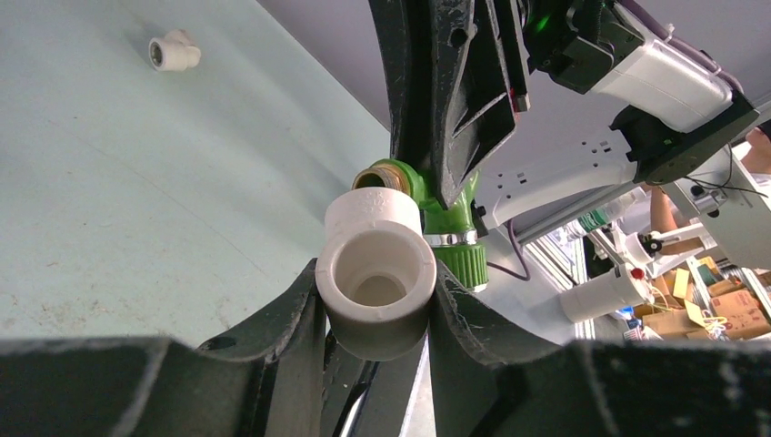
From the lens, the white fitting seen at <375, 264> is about 129 mm away.
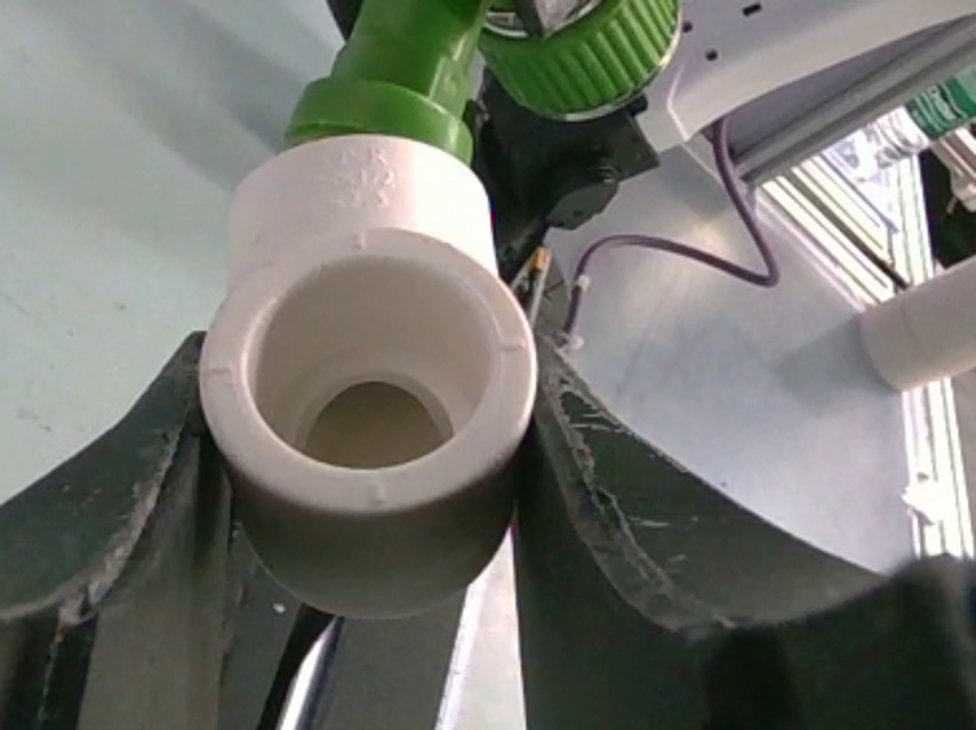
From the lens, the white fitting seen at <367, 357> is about 130 mm away.
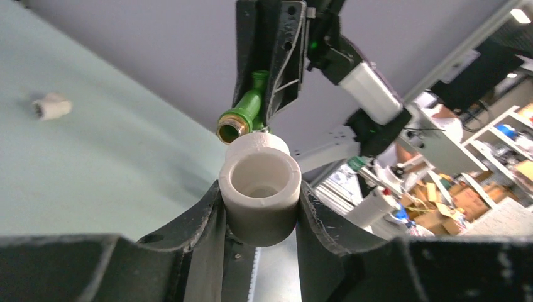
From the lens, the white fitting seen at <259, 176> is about 123 mm away.
